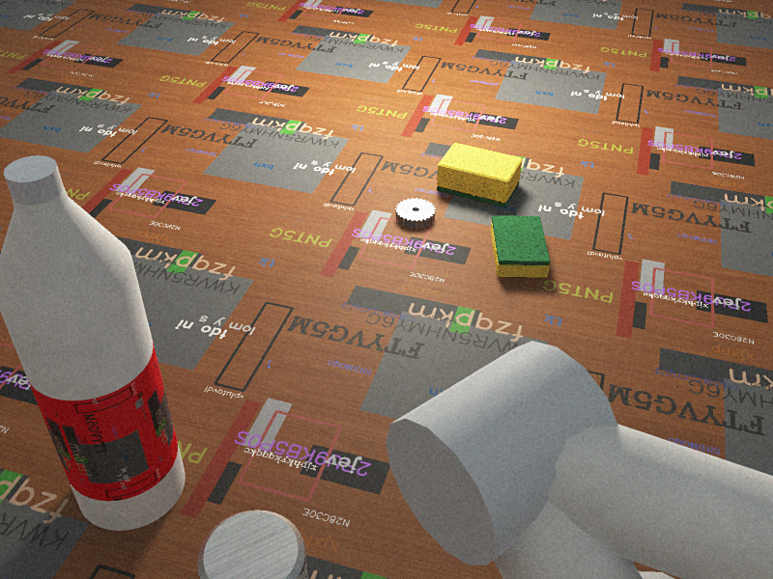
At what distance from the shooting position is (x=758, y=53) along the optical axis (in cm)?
135.4

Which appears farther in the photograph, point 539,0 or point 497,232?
point 539,0

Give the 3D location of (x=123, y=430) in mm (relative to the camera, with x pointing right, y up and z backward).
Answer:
(-189, -102, -580)

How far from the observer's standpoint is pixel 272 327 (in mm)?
832

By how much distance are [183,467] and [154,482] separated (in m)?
0.052

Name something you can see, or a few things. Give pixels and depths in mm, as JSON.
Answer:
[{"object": "sponge", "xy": [519, 246], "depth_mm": 901}]

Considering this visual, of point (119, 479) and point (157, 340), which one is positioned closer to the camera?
point (119, 479)

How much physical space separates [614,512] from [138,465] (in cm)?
37.1

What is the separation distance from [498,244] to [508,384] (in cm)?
51.1

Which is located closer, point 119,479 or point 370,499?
point 119,479

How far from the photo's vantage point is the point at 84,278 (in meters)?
0.502

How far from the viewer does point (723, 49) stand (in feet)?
4.478

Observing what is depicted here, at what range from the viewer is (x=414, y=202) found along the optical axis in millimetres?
987

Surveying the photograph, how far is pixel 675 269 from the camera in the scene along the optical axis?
0.910 meters

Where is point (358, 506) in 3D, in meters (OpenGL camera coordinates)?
(-0.023, -0.179, -0.668)

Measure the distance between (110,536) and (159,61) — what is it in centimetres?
88.7

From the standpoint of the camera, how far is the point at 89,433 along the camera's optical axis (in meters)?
0.571

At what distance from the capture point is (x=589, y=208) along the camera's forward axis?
1.001 metres
